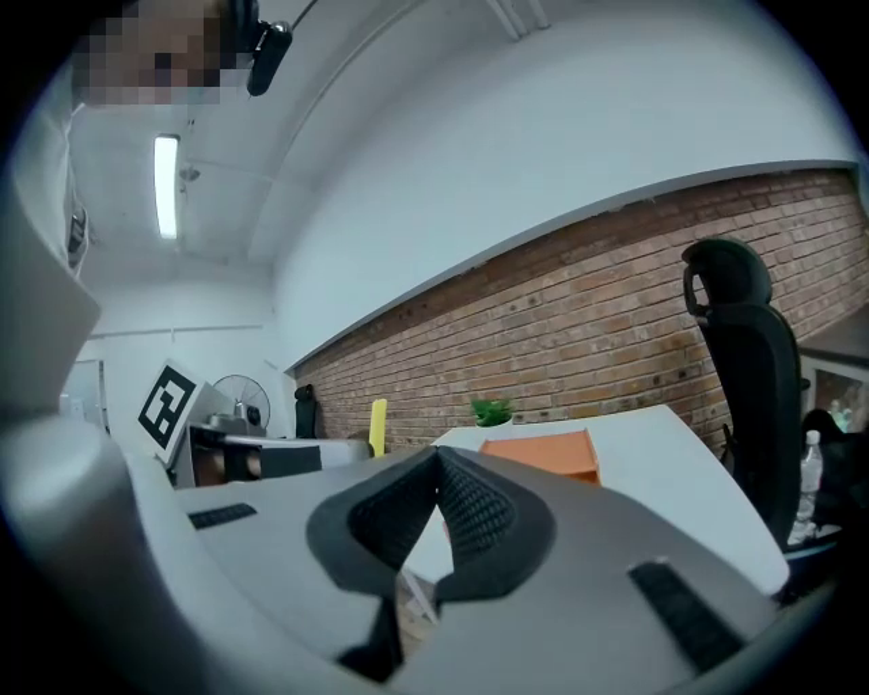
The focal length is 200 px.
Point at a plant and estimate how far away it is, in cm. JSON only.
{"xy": [490, 413], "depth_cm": 54.3}
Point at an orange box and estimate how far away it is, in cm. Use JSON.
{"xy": [565, 455], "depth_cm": 32.7}
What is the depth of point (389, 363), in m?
1.342
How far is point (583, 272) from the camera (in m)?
0.667
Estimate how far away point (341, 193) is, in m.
1.406
